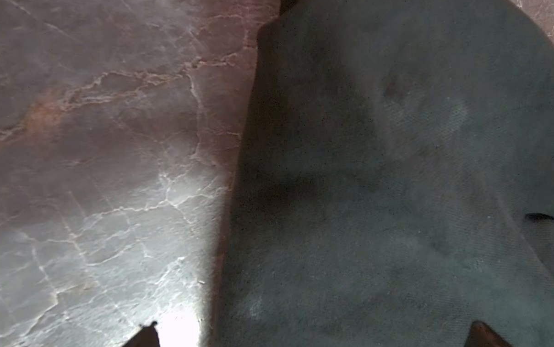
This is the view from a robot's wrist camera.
Query: Please tell me the depth of the black shorts @ (400, 177) as seen from the camera. Answer in centimetres. Digits only.
Result: 12.5
Query: Please tell me the depth of the spot at pixel (250, 303) as seen from the camera. Answer in centimetres. Digits only.
Result: 15.0
Query: Please tell me the depth of the spot at pixel (53, 36) as seen from the camera. Answer in centimetres. Digits only.
Result: 14.3
